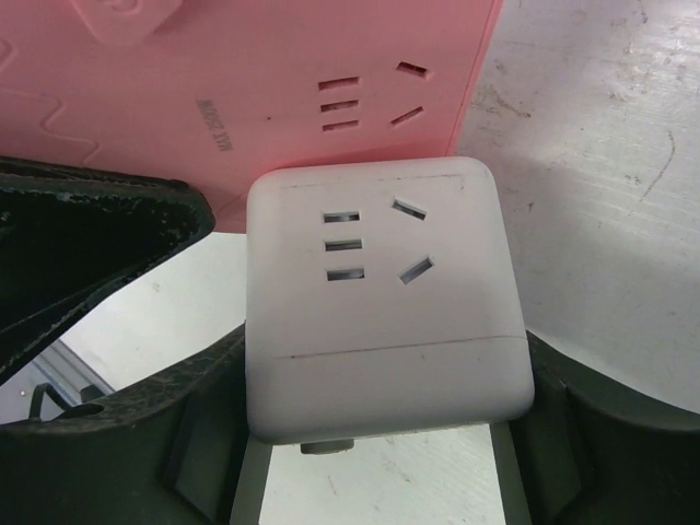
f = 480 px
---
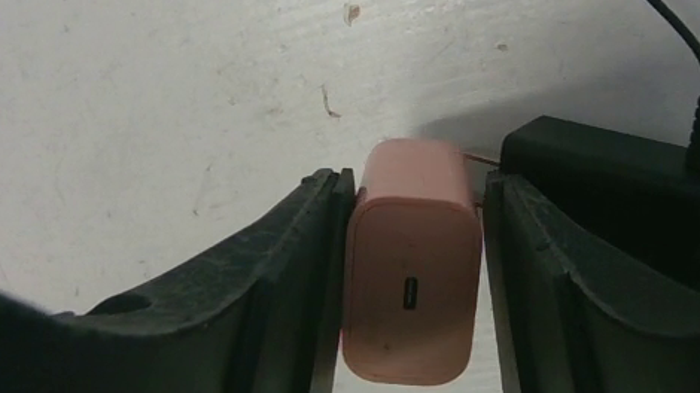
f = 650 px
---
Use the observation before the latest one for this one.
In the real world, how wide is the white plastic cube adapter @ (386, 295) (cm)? 5 cm.
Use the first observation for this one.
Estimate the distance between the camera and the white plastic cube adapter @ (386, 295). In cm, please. 9 cm.
